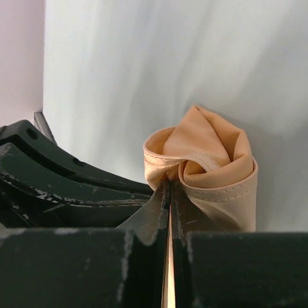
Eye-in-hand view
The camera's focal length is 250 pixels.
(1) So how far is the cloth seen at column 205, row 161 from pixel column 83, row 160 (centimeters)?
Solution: 28.0cm
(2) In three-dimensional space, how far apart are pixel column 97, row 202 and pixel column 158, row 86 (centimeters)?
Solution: 10.8cm
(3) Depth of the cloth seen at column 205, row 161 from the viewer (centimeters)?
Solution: 12.3cm
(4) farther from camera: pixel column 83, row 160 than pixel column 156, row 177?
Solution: yes
